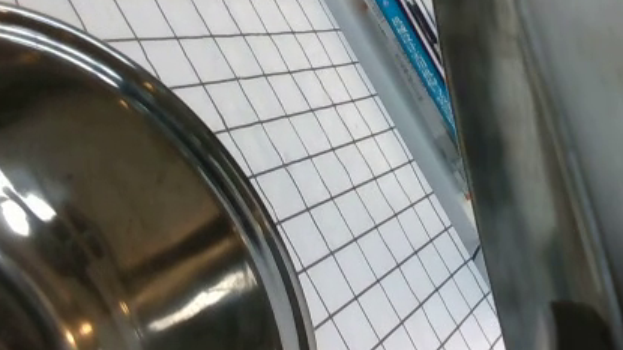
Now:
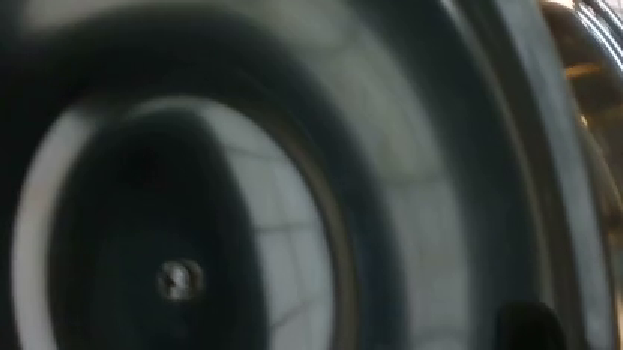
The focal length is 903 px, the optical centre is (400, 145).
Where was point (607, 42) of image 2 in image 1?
[75, 64]
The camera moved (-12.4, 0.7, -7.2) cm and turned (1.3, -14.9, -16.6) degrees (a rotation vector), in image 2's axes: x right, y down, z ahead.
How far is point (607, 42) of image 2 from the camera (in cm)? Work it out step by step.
In image 1: (75, 64)
Lens distortion: small
With the camera's turn undone = (75, 64) rotated by (-1.3, 14.9, 16.6) degrees = (351, 36)
Disparity in x = 351 - 607 = -256 px
Pixels from centre = 351 - 400 = -49 px
Depth = (focal length * move right - pixels from centre * move ahead) / disparity = (903 * (-12.4) - (-49) * (-7.2)) / (-256) = (-11197.2 - 352.8) / (-256) = -11550 / (-256) = 45.1 cm
